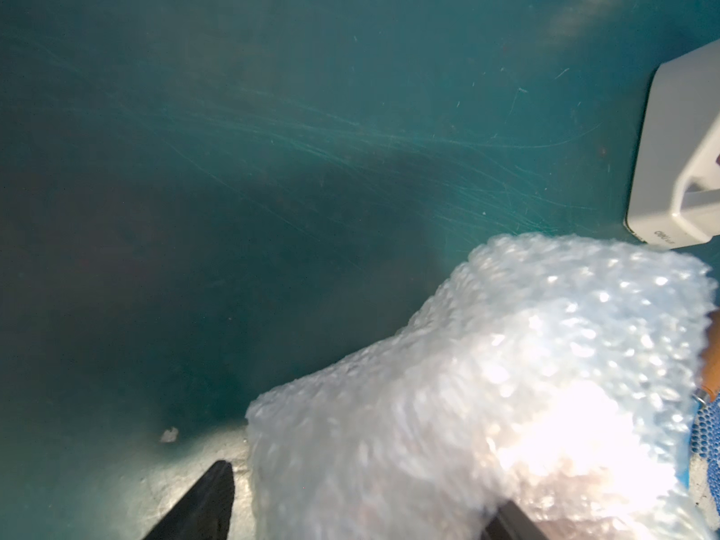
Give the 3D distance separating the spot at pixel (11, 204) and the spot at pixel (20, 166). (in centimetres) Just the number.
1.2

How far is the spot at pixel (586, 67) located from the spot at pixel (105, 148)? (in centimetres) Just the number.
25.6

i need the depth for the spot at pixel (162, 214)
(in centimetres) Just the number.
11.0

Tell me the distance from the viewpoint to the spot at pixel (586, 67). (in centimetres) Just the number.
19.4

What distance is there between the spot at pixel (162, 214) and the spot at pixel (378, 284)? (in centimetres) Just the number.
9.3

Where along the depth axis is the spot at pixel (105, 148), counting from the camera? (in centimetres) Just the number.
10.3

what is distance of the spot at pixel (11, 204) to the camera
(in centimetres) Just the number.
9.4

